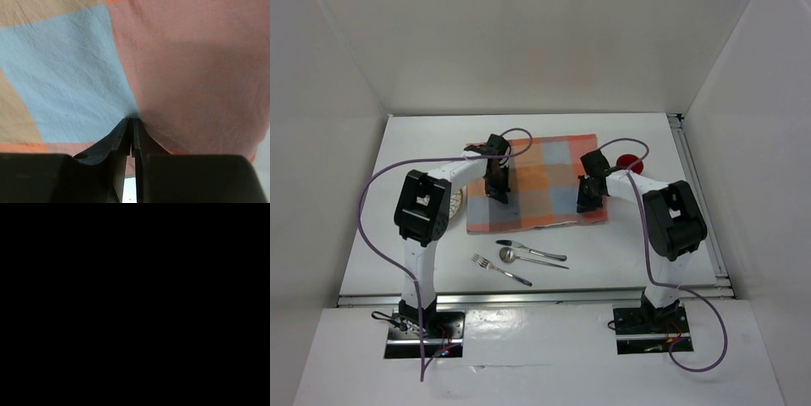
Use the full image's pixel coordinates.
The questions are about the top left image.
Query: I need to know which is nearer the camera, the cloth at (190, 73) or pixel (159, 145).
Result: Pixel (159, 145)
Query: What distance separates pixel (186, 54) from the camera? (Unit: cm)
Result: 10.8 centimeters
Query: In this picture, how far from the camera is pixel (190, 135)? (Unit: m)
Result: 0.134 meters
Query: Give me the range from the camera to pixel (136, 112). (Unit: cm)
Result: 13.6 centimeters
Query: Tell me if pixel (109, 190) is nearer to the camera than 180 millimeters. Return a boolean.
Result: True
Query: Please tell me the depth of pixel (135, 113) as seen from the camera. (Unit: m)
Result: 0.137 meters
